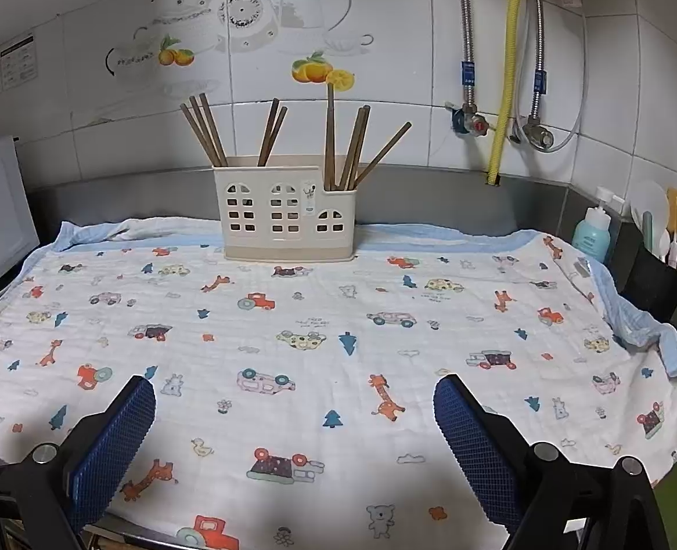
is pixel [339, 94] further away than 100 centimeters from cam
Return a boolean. false
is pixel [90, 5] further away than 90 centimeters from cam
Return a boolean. false
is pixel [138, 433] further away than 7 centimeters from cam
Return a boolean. true
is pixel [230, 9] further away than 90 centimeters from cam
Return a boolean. false
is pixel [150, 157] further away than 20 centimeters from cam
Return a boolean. true
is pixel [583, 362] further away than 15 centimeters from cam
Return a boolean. true
